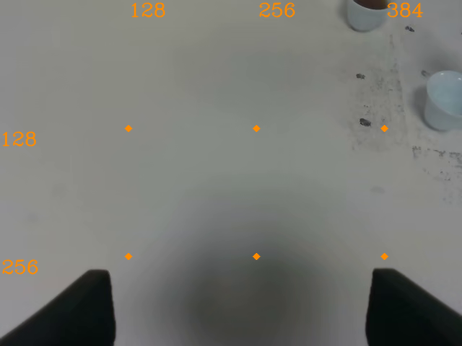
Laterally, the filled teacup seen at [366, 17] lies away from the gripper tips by 13.6 centimetres to the right.
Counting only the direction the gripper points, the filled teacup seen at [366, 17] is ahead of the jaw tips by 38.5 centimetres.
